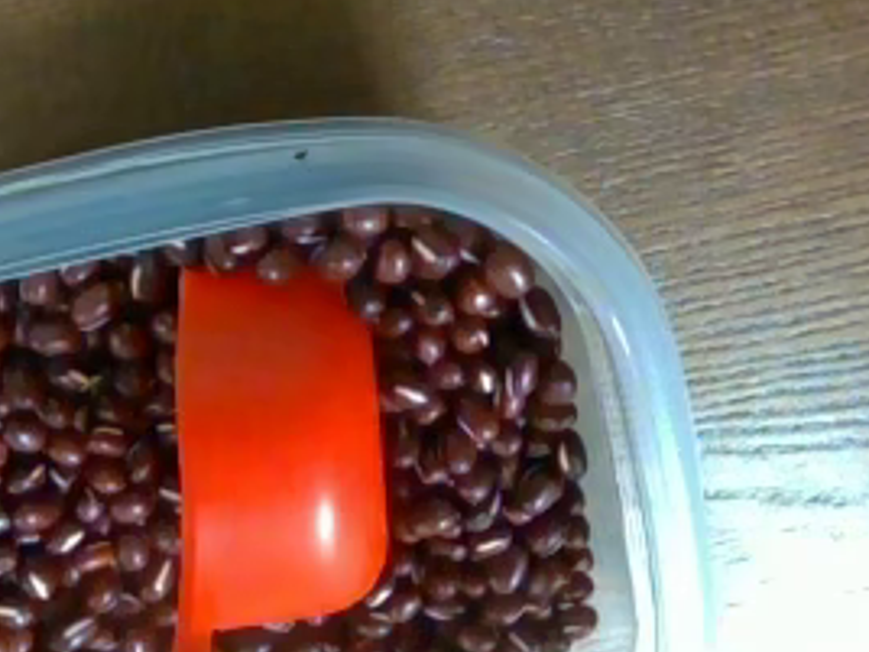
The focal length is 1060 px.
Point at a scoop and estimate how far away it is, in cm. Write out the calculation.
Location: (280, 455)
Opposite edges: (182, 573), (373, 582)
Size in the image = √((373 - 182)² + (582 - 573)²) = 191 px
Actual size ≈ 2.9 cm
Depth = focal length · actual size / size in the image = 1060 · 2.9 / 191 = 16.1 cm
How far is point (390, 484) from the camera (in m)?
0.169
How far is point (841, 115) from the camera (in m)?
0.206
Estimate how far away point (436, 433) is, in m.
0.165
